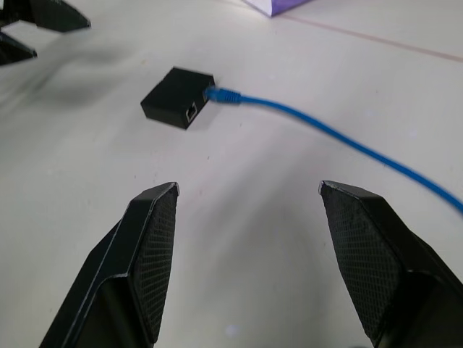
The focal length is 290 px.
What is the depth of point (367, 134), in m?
0.200
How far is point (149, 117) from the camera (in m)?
0.245
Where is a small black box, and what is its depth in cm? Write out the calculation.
Location: (177, 99)
Edges: (160, 120), (196, 72)
Size in pixels = √((196 - 160)² + (120 - 72)²) = 60 px
True size ≈ 5.3 cm
Distance = focal length · true size / size in pixels = 290 · 5.3 / 60 = 25.6 cm
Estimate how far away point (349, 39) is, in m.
0.281
